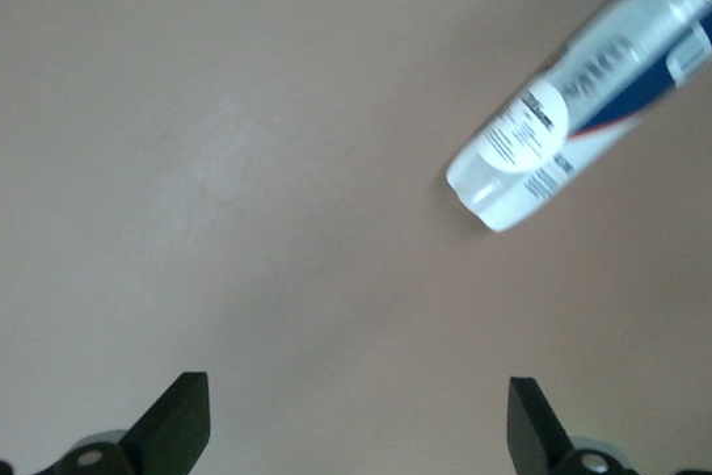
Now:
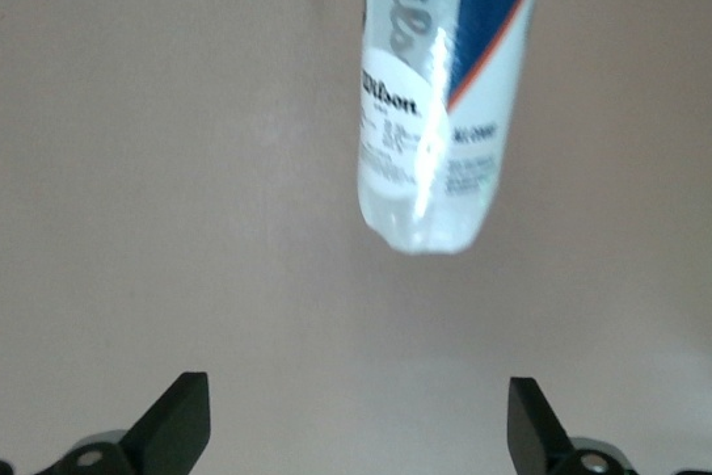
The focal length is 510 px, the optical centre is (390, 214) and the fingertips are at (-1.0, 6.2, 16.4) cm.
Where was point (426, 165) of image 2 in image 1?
[530, 162]
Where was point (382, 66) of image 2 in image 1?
[547, 95]
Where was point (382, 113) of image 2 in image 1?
[526, 117]
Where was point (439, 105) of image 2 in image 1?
[563, 135]
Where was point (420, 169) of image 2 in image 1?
[524, 162]
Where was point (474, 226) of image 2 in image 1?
[517, 217]
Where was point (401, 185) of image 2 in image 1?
[506, 162]
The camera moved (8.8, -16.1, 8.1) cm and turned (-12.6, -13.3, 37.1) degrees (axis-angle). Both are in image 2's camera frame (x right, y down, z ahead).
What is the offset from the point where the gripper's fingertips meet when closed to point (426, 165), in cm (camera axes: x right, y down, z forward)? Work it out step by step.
In image 1: (530, 162)
Lens distortion: small
With the camera's turn undone = (530, 162) rotated by (12.6, 13.3, -37.1) degrees = (564, -87)
Parallax in y = -87 - 165 = -252 px
Pixels from centre = -87 - 214 = -301 px
Depth = (focal length × move down - pixels from centre × move ahead) / parallax = (510 × (-16.1) - (-301) × 8.1) / (-252) = (-8211 - (-2438.1)) / (-252) = -5772.9 / (-252) = 22.9 cm
Right of the camera = (x - centre x) × depth / focal length = (426 - 390) × 22.9 / 510 = 1.6 cm
Down from the camera = (y - centre y) × depth / focal length = (165 - 214) × 22.9 / 510 = -2.2 cm
From the fingertips = (right, down, depth) - fingertips = (1.6, -2.2, 22.9) - (-1.0, 6.2, 16.4) = (2.6, -8.4, 6.5) cm
Is that point where the fingertips would close? no
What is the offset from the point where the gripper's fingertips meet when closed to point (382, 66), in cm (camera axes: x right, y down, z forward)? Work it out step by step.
In image 1: (547, 95)
Lens distortion: small
With the camera's turn undone = (547, 95) rotated by (12.6, 13.3, -37.1) degrees = (536, -171)
Parallax in y = -171 - 66 = -237 px
Pixels from centre = -171 - 214 = -385 px
Depth = (focal length × move down - pixels from centre × move ahead) / parallax = (510 × (-16.1) - (-385) × 8.1) / (-237) = (-8211 - (-3118.5)) / (-237) = -5092.5 / (-237) = 21.5 cm
Right of the camera = (x - centre x) × depth / focal length = (382 - 390) × 21.5 / 510 = -0.3 cm
Down from the camera = (y - centre y) × depth / focal length = (66 - 214) × 21.5 / 510 = -6.2 cm
From the fingertips = (right, down, depth) - fingertips = (-0.3, -6.2, 21.5) - (-1.0, 6.2, 16.4) = (0.7, -12.4, 5.1) cm
Is that point where the fingertips would close? no
